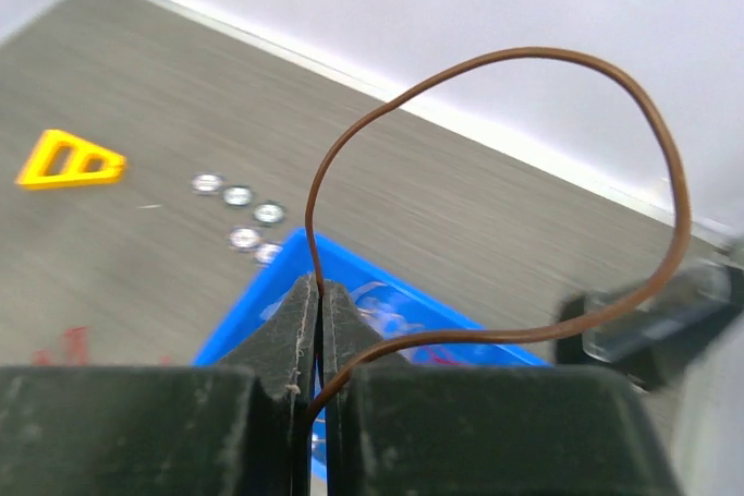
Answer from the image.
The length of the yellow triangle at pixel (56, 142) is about 13.4 centimetres.
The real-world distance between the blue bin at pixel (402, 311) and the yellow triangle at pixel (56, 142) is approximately 53.6 centimetres.
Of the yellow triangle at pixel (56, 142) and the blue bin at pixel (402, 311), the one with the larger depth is the yellow triangle.
